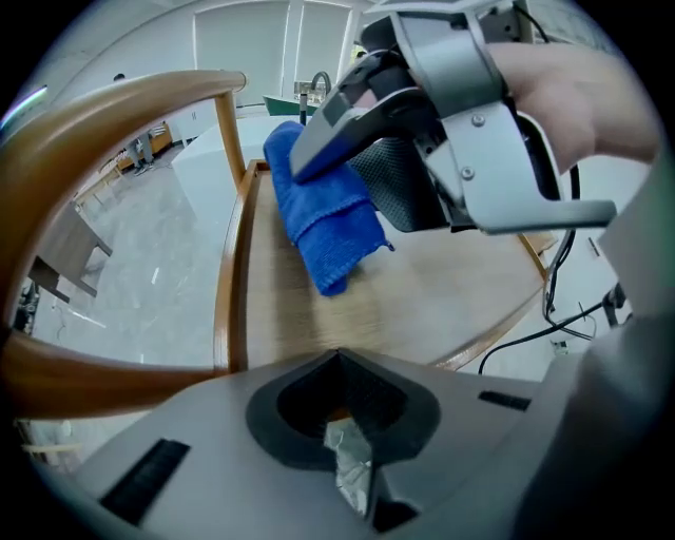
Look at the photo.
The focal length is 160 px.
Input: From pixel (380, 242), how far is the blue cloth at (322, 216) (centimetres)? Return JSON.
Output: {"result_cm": 4.8}
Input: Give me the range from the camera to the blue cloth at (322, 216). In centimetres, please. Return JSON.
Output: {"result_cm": 11.6}
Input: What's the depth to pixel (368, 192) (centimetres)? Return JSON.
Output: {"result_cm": 12.0}
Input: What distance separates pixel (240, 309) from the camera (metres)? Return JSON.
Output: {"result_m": 0.118}
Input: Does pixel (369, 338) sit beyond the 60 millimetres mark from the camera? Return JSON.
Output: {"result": true}
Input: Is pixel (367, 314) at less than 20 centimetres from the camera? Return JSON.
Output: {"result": true}
